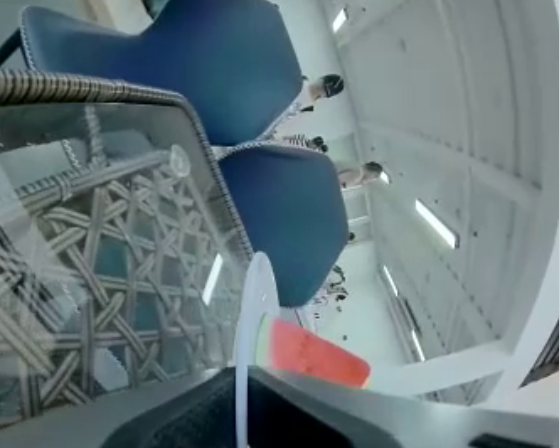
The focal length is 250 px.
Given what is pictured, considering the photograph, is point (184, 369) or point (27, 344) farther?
point (184, 369)

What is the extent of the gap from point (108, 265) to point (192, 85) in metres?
0.605

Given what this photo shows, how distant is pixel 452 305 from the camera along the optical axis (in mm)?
3553

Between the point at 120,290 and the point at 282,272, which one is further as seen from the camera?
the point at 282,272

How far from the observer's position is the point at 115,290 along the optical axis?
0.111m

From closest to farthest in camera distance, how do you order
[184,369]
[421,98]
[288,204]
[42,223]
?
1. [42,223]
2. [184,369]
3. [288,204]
4. [421,98]

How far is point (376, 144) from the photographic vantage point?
5.374 meters

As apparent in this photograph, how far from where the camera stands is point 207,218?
0.251 m

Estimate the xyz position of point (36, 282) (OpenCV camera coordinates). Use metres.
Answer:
(-0.094, 0.021, 0.070)

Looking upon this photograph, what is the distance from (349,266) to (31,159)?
6076 millimetres

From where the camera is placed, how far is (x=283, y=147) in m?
0.546

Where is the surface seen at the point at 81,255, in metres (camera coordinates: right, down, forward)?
(-0.092, 0.014, 0.097)

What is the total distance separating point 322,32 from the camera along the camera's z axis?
16.396 feet

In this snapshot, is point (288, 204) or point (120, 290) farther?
point (288, 204)

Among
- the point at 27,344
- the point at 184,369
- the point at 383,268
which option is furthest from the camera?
the point at 383,268

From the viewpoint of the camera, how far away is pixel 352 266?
19.076 feet

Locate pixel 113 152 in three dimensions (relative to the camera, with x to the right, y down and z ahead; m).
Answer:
(-0.102, -0.047, 0.136)

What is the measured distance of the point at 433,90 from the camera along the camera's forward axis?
283.2 centimetres

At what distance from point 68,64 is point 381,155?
5.681 m

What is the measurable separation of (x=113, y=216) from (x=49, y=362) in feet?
0.278

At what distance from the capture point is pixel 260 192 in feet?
1.873

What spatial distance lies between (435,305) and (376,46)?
446.2 cm

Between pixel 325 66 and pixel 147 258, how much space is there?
646.5cm
